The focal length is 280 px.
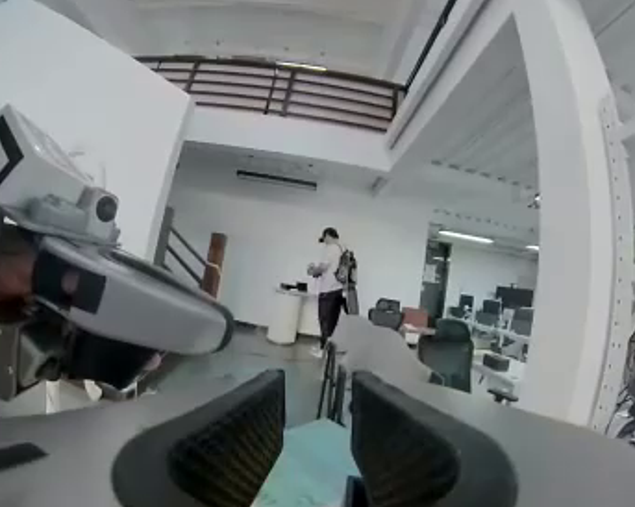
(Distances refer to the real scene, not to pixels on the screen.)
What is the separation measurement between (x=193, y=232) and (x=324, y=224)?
2115 millimetres

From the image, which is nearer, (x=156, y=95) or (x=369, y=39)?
(x=156, y=95)

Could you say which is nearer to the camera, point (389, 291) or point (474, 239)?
point (389, 291)

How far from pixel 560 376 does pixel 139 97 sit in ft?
8.629

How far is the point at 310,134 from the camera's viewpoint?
321.7 cm

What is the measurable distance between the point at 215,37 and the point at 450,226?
22.537 ft

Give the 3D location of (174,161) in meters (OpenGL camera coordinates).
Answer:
(-0.941, 0.600, -1.670)

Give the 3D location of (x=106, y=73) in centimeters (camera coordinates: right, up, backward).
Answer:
(-161.3, 136.6, -158.8)

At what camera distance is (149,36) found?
17.635 feet

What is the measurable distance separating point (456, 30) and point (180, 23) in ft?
22.227

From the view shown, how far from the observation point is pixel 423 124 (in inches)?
85.61

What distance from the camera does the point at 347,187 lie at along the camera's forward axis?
4.394 metres

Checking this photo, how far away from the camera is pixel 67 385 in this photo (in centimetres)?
140.8

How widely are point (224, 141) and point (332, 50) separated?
14.269 feet

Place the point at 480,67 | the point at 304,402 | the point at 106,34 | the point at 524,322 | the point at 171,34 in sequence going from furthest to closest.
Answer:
the point at 171,34 → the point at 106,34 → the point at 524,322 → the point at 304,402 → the point at 480,67

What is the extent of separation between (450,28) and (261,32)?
222.04 inches

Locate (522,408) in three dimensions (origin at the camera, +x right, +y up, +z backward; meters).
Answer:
(0.689, -0.526, -0.759)

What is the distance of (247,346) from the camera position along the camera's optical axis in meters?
3.332

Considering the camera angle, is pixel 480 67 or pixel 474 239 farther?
pixel 474 239

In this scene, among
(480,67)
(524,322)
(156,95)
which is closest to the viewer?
(480,67)

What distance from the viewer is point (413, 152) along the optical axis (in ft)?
8.742

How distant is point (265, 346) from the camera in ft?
11.330

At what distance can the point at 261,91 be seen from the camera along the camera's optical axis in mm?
3347
